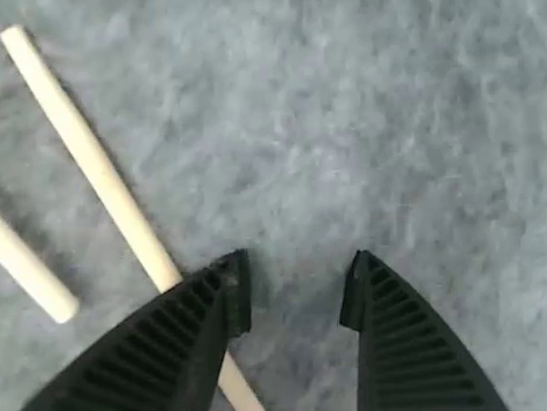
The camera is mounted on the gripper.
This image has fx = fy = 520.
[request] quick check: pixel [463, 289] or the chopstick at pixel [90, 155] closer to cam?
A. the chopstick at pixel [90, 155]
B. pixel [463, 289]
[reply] A
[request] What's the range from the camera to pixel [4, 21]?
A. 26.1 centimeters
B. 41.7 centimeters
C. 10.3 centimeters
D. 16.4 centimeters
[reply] C
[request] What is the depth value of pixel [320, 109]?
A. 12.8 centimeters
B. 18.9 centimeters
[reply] A
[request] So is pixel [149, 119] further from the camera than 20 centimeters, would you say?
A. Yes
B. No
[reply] B
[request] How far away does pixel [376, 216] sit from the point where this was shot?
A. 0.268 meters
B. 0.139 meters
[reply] B
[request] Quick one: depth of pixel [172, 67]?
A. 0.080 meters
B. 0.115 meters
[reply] B
